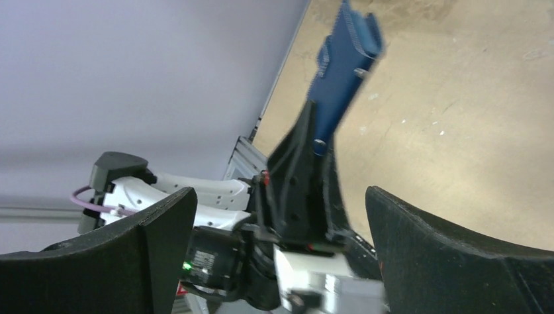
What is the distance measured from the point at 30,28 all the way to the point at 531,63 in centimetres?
83.5

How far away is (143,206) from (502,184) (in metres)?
0.479

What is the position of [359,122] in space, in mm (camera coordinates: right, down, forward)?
(169, -71, 585)

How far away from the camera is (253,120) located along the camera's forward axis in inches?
35.77

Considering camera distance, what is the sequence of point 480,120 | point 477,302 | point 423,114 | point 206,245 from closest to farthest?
point 477,302
point 206,245
point 480,120
point 423,114

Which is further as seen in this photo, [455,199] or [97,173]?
[455,199]

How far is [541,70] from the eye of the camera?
1.231ft

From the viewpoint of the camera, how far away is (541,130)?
36.5cm

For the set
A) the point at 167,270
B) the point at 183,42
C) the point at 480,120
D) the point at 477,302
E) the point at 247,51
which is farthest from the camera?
the point at 247,51

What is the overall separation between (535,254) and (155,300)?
0.113 m

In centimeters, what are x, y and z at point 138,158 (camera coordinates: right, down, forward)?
(-20.5, 0.3, 42.7)

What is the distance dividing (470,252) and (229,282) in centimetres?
24.8

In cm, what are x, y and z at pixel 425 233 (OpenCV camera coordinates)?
(4.5, 2.3, 8.6)

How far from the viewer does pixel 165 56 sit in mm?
694

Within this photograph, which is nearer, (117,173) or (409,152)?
(117,173)

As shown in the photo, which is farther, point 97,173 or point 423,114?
point 423,114

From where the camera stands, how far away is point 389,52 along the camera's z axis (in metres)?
0.558

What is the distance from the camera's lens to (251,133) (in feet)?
3.014

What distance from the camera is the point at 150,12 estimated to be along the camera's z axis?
0.639m

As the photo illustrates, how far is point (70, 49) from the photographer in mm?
592

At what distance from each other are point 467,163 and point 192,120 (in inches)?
25.66

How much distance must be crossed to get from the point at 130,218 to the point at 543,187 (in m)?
0.466

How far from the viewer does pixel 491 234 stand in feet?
1.269
